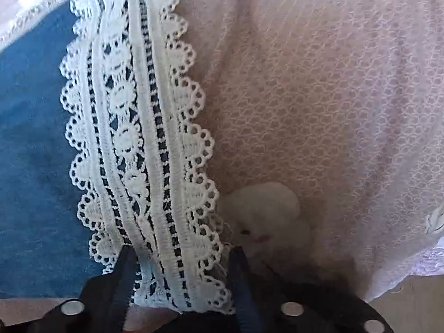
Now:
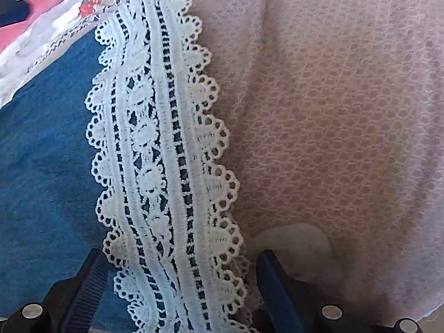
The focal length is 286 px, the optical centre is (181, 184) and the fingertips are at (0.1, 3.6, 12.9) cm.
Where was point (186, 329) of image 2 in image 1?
[162, 289]
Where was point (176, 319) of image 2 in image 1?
[152, 281]
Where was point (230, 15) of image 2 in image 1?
out of view
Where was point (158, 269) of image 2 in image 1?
[134, 229]
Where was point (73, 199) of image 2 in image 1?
[46, 164]
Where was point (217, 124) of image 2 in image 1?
[193, 86]
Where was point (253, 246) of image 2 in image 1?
[227, 204]
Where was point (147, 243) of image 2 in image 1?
[122, 204]
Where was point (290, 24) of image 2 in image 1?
[264, 1]
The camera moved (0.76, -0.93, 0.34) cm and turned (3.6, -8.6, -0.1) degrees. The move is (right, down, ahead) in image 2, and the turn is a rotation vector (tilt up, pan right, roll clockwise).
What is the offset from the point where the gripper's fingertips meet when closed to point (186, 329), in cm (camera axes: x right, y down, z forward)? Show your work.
Same point in image 1: (162, 289)
Lens distortion: too large to triangulate
Depth ≈ 11.0 cm
Right of the camera ≈ 0.2 cm
Down from the camera ≈ 6.2 cm
From the fingertips = (right, down, depth) − fingertips = (0.2, 6.2, 11.0) − (0.1, 3.6, 12.9) = (0.1, 2.6, -1.9) cm
Between the fingers? no
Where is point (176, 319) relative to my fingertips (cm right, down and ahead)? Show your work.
Same point in image 1: (152, 281)
Lens distortion: noticeable, but triangulation still works here
With the camera's turn undone = (152, 281) rotated by (-3.6, 8.6, 0.1) degrees = (195, 301)
Disparity in x = 195 − 176 = 19 px
Pixels from centre = 195 − 181 = 14 px
Depth = (focal length × move right − pixels from centre × move ahead) / disparity = (286 × 0.76 − 14 × 0.34) / 19 = (217.36 − 4.76) / 19 = 212.6 / 19 = 11.2 cm
Right of the camera ≈ -0.2 cm
Down from the camera ≈ 5.8 cm
From the fingertips = (right, down, depth) − fingertips = (-0.2, 5.8, 11.2) − (0.1, 3.6, 12.9) = (-0.3, 2.2, -1.7) cm
Between the fingers? maybe
